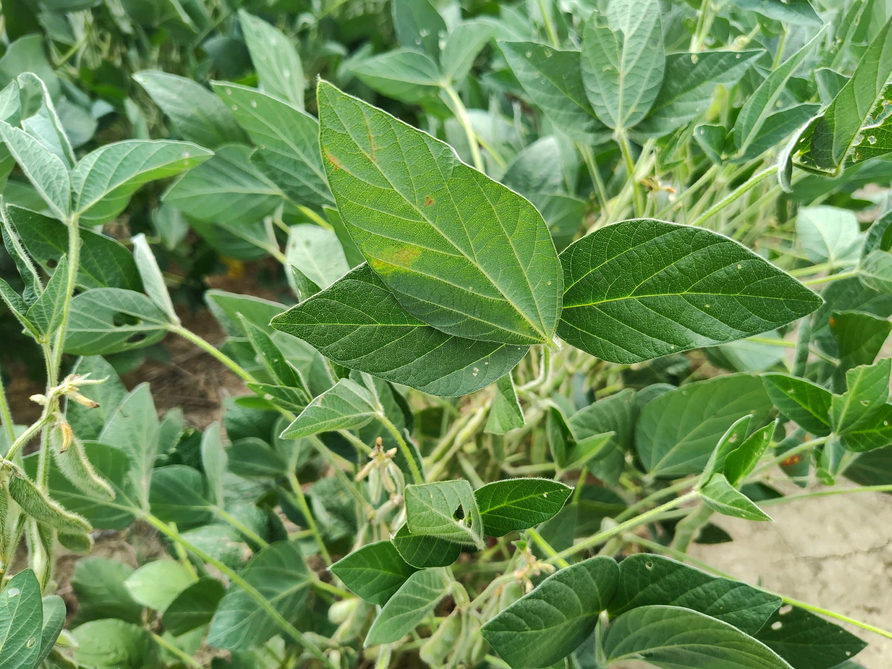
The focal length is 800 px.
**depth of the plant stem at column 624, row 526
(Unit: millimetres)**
340 mm

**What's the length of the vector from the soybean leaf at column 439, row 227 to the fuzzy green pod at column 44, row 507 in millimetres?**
215 mm

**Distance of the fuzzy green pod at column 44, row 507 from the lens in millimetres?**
346 mm

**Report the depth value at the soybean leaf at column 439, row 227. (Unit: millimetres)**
281 mm

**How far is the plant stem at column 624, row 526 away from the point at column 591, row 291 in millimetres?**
105 mm

